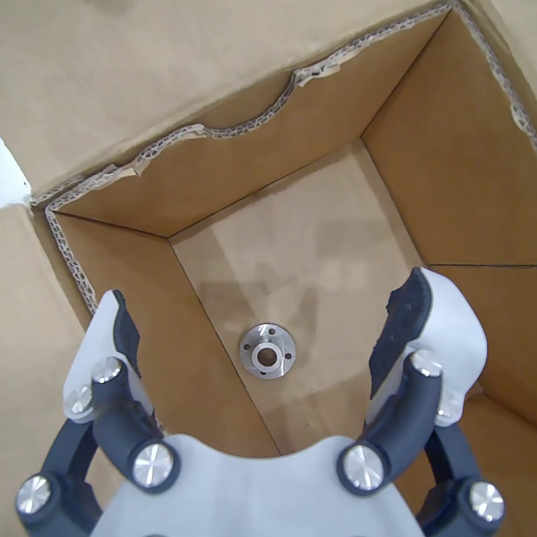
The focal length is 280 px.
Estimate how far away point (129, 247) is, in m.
0.19
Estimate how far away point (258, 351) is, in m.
0.27
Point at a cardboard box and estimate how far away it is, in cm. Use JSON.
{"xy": [231, 156], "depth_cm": 16.9}
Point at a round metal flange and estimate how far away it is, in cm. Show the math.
Pixel: (267, 344)
Opposite edges: (261, 323), (272, 378)
Apparent span = sqrt((272 - 261)^2 + (378 - 323)^2) = 56 px
Physical span: about 5.7 cm
Depth = focal length * physical span / apparent span = 280 * 5.7 / 56 = 28.5 cm
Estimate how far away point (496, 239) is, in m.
0.17
